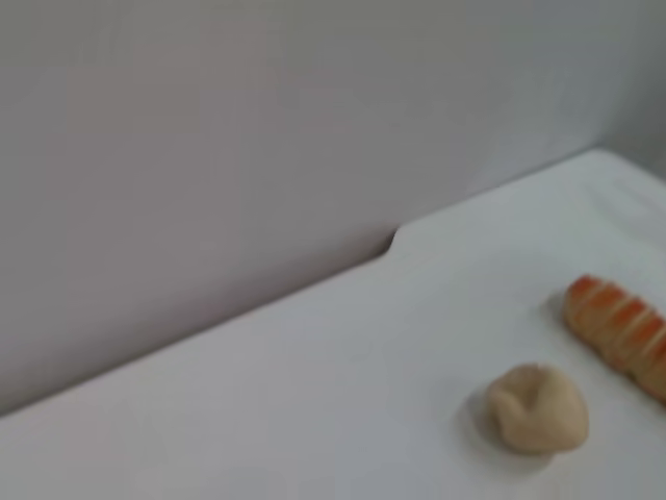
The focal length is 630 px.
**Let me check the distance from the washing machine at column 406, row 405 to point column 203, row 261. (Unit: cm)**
The camera can't see the washing machine from here.

**Looking at this photo, what's the depth of point column 31, row 245 (cm)?**
It's roughly 32.3 cm from the lens.

**Check whether point column 490, row 169 lies at a greater depth than point column 314, row 413.**
yes

**bread visible?**
yes

